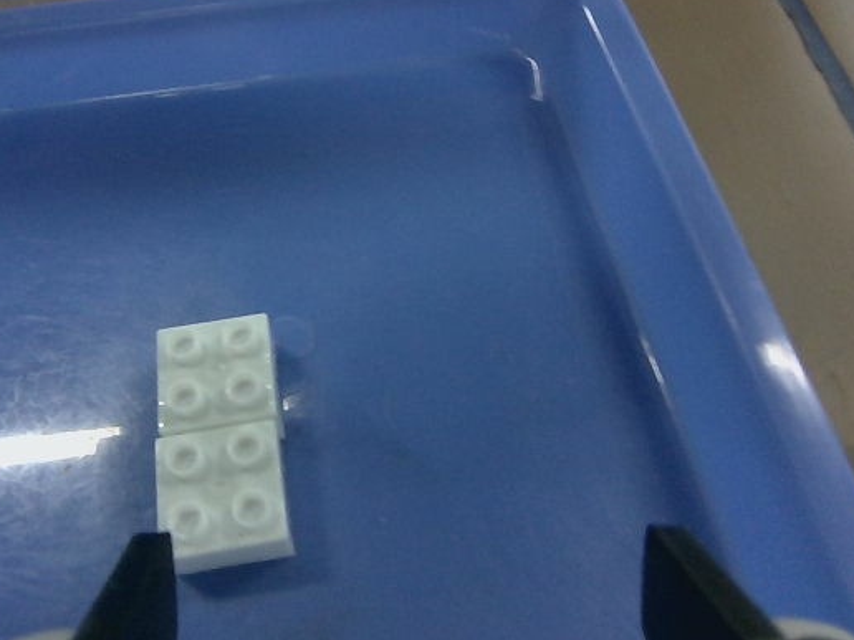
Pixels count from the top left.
From the fingertips, how far forward (along the gripper axis) is the blue tray near (431, 162) (mm)? Format: JSON Answer: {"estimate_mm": 124}
teleop check: sideways distance from claw to the blue tray near (431, 162) (mm)? Format: JSON Count left as positive. Answer: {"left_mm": -18}
From the camera's perspective on the wrist, up or down to point at the blue tray near (431, 162)? Format: JSON Answer: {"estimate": "up"}
